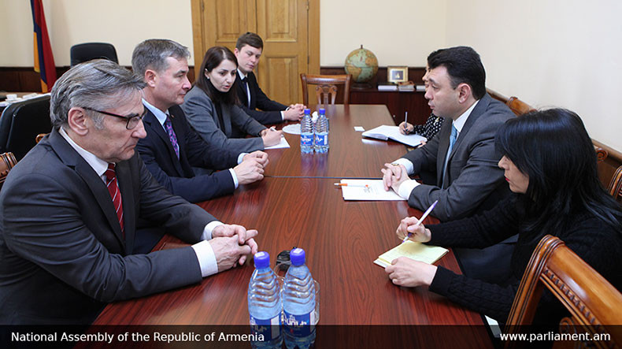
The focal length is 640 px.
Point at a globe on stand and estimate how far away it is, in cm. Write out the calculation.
Pixel: (361, 67)
Edge pixels: (360, 45), (363, 88)
Size in the image = sqrt((363 - 360)^2 + (88 - 45)^2) = 43 px
True size ≈ 31.9 cm
Distance = focal length * true size / size in the image = 640 * 31.9 / 43 = 474.8 cm
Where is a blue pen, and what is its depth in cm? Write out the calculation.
Pixel: (421, 219)
Edge pixels: (402, 243), (437, 200)
Size in the image = sqrt((437 - 402)^2 + (243 - 200)^2) = 55 px
True size ≈ 14.2 cm
Distance = focal length * true size / size in the image = 640 * 14.2 / 55 = 165.2 cm
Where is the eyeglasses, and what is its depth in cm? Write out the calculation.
Pixel: (128, 118)
Edge pixels: (82, 107), (142, 119)
Size in the image = sqrt((142 - 82)^2 + (119 - 107)^2) = 61 px
True size ≈ 14.8 cm
Distance = focal length * true size / size in the image = 640 * 14.8 / 61 = 155.3 cm
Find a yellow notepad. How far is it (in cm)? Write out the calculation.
Pixel: (412, 253)
Edge pixels: (374, 261), (447, 250)
Size in the image = sqrt((447 - 374)^2 + (261 - 250)^2) = 74 px
True size ≈ 18.8 cm
Distance = focal length * true size / size in the image = 640 * 18.8 / 74 = 162.6 cm
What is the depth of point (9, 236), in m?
1.405
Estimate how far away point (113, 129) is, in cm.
152.2
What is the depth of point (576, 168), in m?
1.465
